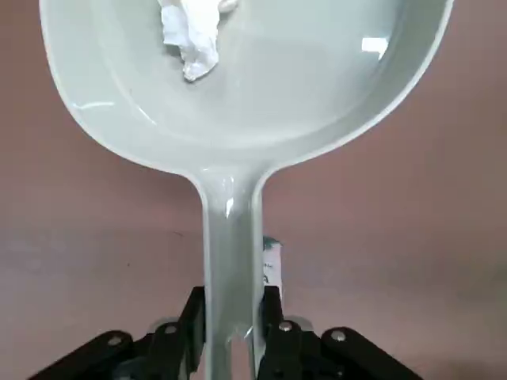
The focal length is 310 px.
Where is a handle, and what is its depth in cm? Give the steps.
Position in the image: (231, 193)
Edge pixels: (229, 170), (231, 338)
Size in the image = √((231 − 229)² + (338 − 170)²) = 168 px
Physical size ≈ 8.2 cm
Distance = focal length × physical size / size in the image = 310 × 8.2 / 168 = 15.1 cm
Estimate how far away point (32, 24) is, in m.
0.358
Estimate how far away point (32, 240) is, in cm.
47.5
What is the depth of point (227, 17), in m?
0.201
